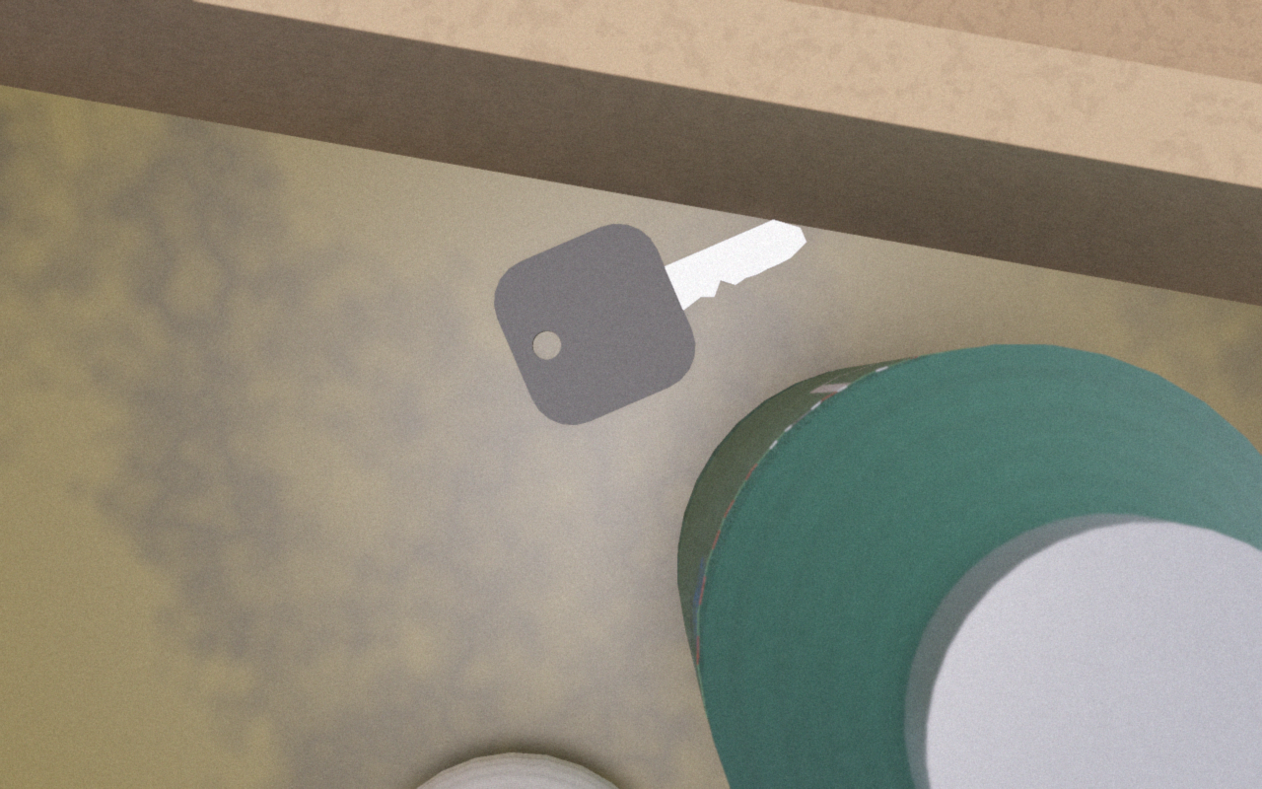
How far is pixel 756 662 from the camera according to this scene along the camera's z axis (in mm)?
201

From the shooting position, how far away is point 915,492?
0.191 m

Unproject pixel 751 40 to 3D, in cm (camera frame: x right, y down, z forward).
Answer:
(1.1, -3.2, 21.1)

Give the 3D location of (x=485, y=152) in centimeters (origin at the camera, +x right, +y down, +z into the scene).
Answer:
(-1.9, -3.1, 30.5)

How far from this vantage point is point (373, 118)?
287mm

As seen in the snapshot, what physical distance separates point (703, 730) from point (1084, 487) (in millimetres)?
155

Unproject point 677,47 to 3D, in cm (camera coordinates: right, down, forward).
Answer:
(0.4, -3.1, 21.1)

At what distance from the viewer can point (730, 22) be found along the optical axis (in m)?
0.211

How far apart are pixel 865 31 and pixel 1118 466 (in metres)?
0.048

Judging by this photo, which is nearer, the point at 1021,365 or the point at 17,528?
the point at 1021,365

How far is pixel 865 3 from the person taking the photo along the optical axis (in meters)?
0.328

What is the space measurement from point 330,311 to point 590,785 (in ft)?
0.253

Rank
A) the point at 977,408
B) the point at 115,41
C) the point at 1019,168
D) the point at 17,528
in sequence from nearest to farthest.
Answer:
the point at 977,408 → the point at 1019,168 → the point at 115,41 → the point at 17,528

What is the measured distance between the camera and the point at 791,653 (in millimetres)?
195

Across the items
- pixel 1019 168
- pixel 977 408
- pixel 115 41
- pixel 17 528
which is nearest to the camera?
pixel 977 408

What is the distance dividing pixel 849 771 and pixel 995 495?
0.082 feet

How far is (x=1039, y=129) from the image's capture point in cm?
21.1

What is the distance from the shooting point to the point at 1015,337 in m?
0.331

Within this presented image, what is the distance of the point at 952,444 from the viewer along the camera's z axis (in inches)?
7.64

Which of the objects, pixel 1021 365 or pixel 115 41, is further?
pixel 115 41

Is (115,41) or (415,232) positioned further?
(415,232)

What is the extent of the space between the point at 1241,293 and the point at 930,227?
4.7cm

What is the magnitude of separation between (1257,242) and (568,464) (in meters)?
0.112
